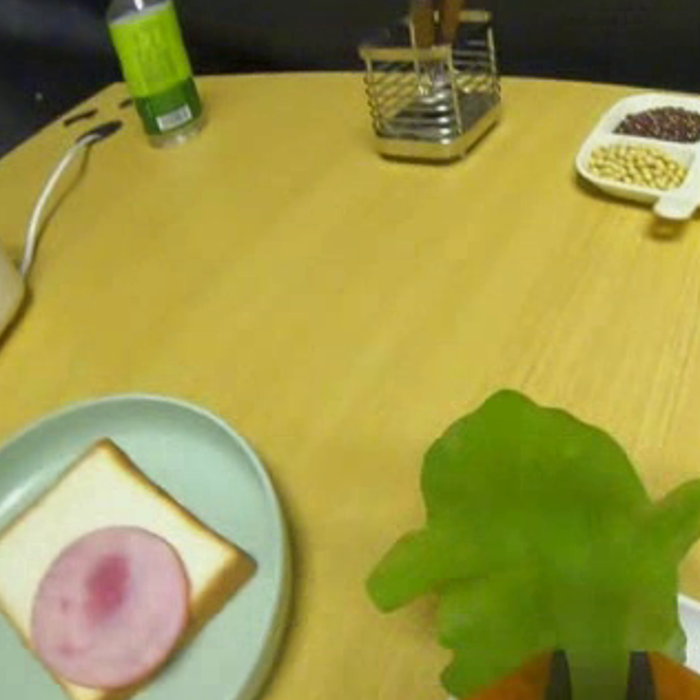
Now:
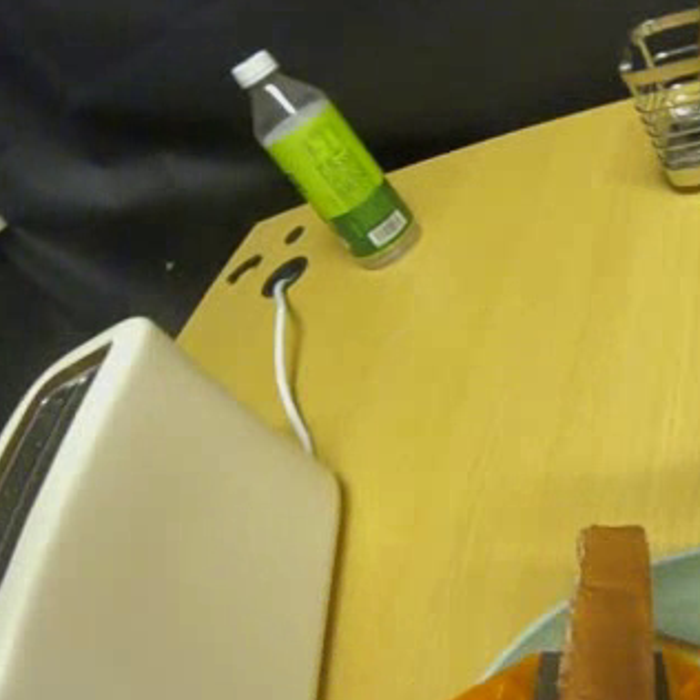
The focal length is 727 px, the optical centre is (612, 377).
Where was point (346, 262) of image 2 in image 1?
[140, 135]
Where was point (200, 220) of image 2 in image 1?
[75, 67]
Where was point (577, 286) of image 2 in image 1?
[257, 208]
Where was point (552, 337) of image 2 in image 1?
[214, 241]
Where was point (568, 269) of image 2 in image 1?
[264, 193]
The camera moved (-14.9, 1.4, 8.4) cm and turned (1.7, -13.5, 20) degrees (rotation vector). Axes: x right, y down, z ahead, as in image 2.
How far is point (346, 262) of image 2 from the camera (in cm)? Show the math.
In image 1: (140, 135)
Lens distortion: too large to triangulate
Estimated depth ≈ 60.5 cm
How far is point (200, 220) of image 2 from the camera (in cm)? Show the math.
In image 1: (75, 67)
Lens distortion: too large to triangulate
Estimated depth ≈ 81.3 cm
